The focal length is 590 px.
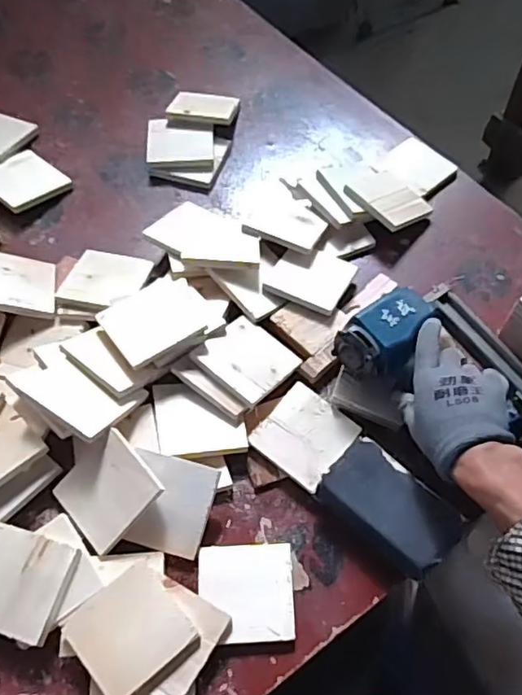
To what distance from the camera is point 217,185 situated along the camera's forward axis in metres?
0.827

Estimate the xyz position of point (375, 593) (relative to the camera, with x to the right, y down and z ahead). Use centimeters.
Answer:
(10.9, 23.6, 52.7)

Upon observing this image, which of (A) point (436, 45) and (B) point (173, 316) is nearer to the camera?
(B) point (173, 316)

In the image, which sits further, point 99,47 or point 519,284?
point 99,47

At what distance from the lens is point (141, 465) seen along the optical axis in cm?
56.0

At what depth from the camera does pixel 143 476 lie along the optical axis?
21.81 inches

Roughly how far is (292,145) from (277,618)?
64.5 centimetres

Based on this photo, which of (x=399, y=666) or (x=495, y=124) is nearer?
(x=399, y=666)

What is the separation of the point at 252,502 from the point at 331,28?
1.841 metres

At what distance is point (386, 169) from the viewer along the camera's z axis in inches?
32.64

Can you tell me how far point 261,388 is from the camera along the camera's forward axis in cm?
62.5

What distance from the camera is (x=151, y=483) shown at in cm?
54.9

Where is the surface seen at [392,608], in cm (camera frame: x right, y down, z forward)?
(22.3, 44.3, 93.0)

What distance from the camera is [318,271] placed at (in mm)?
718

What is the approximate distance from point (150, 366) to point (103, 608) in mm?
247

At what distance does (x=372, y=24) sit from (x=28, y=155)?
160.0 cm

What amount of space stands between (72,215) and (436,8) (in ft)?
5.709

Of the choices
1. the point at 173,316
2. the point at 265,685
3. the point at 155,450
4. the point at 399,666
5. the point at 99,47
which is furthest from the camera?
the point at 99,47

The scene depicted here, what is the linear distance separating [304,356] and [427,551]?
0.831 feet

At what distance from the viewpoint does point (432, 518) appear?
0.543m

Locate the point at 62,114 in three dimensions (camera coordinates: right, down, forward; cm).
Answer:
(-27.8, -32.2, 91.4)

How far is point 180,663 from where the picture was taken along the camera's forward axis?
0.479m

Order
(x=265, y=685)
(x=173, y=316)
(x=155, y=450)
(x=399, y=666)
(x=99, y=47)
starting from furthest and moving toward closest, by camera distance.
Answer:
(x=99, y=47) → (x=399, y=666) → (x=173, y=316) → (x=155, y=450) → (x=265, y=685)
